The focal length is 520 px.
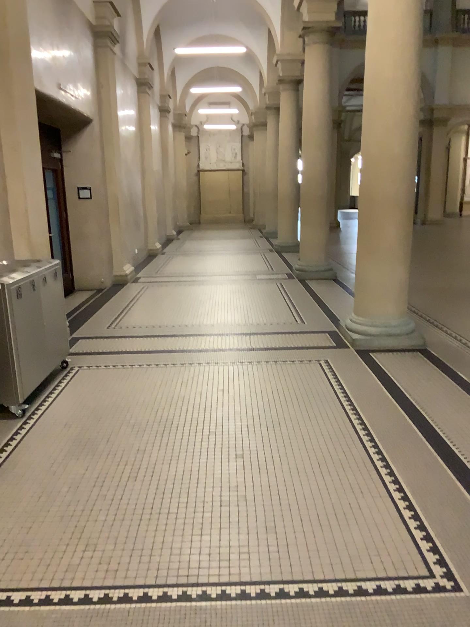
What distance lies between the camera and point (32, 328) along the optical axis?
3.94 m

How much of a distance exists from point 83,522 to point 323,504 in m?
1.20

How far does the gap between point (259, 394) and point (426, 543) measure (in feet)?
6.26

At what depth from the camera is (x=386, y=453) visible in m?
3.12

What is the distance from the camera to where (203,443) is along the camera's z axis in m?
3.32

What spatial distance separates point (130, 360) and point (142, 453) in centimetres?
181

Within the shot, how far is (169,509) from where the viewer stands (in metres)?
2.64

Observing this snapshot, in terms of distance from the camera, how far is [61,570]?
7.31 ft

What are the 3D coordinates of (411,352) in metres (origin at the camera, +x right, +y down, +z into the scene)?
(1.68, 0.44, 4.93)

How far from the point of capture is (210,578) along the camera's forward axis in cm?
216

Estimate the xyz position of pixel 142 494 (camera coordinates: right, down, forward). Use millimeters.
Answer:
(-489, 1000, 2764)

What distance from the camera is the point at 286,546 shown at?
2.35m

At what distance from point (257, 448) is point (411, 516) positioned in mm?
1022

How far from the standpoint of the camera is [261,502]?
2.68 metres

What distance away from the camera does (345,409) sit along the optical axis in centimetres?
375

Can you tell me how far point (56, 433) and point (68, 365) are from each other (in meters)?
1.39

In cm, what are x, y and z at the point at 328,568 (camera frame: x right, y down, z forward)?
(40, 111, 221)
